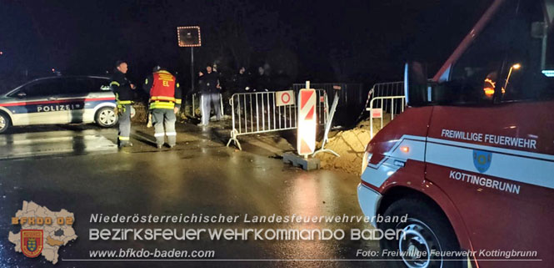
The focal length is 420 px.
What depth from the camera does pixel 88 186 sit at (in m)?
6.52

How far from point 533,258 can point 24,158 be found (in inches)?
353

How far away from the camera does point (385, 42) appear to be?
81.7 feet

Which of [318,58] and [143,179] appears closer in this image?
[143,179]

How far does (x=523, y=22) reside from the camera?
2.84 m

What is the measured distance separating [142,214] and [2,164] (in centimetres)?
440

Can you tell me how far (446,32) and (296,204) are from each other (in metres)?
19.0

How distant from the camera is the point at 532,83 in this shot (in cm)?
266

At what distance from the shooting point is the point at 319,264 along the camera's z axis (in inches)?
157

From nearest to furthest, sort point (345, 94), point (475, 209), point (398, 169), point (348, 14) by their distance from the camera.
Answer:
point (475, 209), point (398, 169), point (345, 94), point (348, 14)

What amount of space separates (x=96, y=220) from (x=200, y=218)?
125cm

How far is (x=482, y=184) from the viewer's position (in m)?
2.71

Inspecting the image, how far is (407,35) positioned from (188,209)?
2130 cm

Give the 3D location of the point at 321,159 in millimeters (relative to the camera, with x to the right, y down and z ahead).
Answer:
(818, 463, 7844)

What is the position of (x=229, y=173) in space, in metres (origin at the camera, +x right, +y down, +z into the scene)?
(-0.82, 0.68, 7.31)

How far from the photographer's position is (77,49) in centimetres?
3428

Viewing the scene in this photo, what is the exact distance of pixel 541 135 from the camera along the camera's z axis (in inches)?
92.5

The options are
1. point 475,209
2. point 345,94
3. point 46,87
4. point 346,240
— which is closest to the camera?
point 475,209

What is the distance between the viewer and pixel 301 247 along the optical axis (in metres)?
4.37

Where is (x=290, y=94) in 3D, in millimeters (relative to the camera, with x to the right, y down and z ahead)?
(270, -793, 8578)

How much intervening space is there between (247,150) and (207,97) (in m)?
4.06

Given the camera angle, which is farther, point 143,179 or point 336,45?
point 336,45

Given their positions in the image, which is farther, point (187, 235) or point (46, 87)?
point (46, 87)
